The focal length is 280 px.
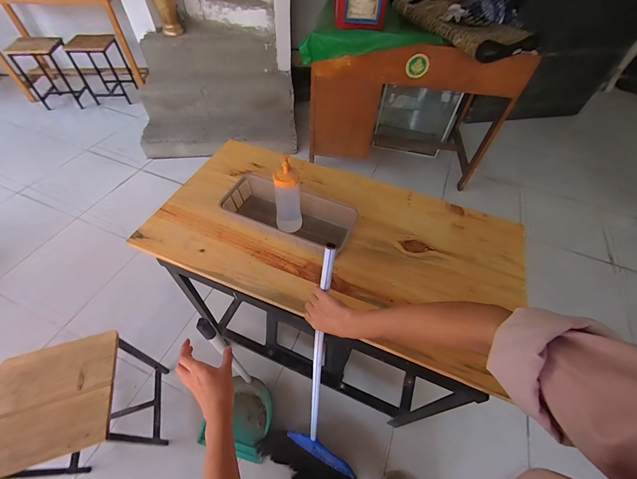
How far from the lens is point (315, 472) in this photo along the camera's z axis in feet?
3.308

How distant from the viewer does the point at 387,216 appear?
0.785 metres

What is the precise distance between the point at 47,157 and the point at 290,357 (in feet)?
7.367

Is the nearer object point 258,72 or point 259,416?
point 259,416

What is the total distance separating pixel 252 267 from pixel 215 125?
1.736 metres

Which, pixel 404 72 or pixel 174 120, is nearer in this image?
pixel 404 72

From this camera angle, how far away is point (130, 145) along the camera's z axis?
2070 mm

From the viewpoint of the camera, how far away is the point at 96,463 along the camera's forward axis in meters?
0.997

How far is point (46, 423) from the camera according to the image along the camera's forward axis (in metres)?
0.708

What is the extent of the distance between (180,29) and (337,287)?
2.385 metres

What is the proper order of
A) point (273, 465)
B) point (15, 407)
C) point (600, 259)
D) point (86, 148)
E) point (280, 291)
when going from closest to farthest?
1. point (280, 291)
2. point (15, 407)
3. point (273, 465)
4. point (600, 259)
5. point (86, 148)

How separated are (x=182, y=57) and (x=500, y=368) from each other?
2558mm

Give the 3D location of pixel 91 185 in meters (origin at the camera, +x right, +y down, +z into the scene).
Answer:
(-1.461, -0.346, 1.825)

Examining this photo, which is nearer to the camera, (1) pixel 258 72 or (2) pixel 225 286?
(2) pixel 225 286

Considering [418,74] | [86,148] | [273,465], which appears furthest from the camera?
[86,148]

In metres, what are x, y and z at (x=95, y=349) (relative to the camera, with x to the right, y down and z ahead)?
(-0.646, 0.317, 0.824)

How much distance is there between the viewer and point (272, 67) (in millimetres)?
2094

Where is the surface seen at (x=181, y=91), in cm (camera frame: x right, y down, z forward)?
(-93.1, -100.7, 191.8)

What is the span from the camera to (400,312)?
0.416 metres

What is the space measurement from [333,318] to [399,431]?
98.4 centimetres

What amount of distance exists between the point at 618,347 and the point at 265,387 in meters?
1.088

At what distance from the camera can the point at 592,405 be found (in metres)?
0.208

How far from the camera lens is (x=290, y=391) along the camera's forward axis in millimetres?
1091
